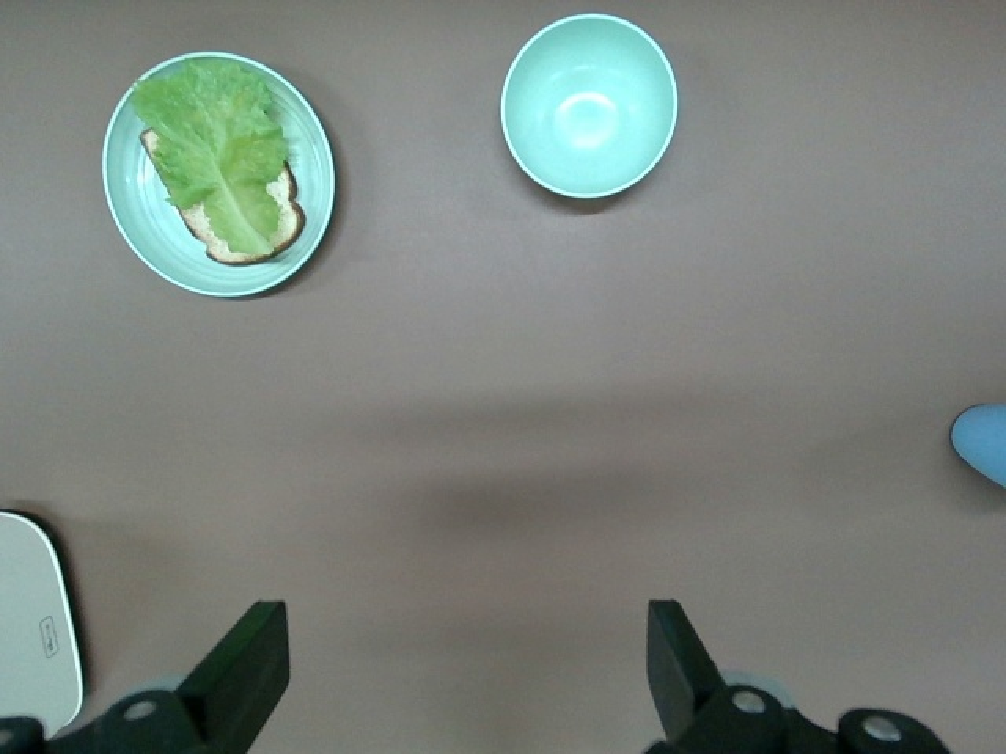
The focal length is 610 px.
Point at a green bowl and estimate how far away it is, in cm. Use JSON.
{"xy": [588, 109], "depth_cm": 50.3}
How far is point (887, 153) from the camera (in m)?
0.512
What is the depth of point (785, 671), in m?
0.593
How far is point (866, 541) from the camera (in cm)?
56.9
